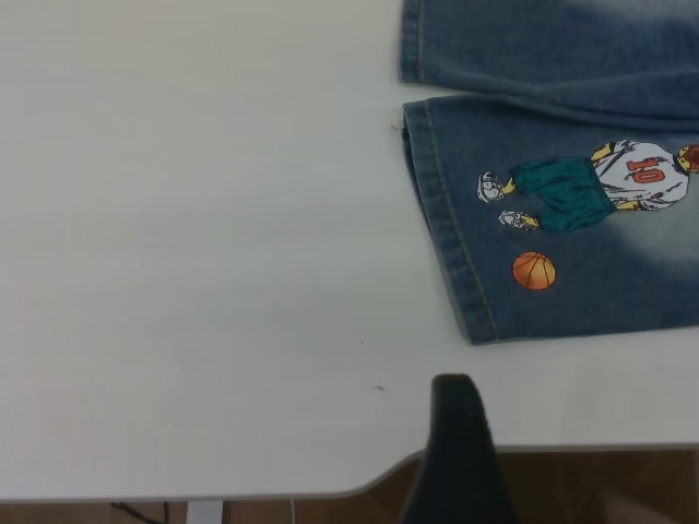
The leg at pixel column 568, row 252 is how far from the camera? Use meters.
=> ~0.426 meters
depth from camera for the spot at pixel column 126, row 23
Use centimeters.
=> ~54.4 centimeters
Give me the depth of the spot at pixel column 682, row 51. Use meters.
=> ~0.493 meters
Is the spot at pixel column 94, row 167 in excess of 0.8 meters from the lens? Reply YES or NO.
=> NO
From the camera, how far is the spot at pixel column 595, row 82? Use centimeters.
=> ~48.0 centimeters
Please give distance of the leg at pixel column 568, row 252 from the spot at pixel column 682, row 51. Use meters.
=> ~0.193 meters
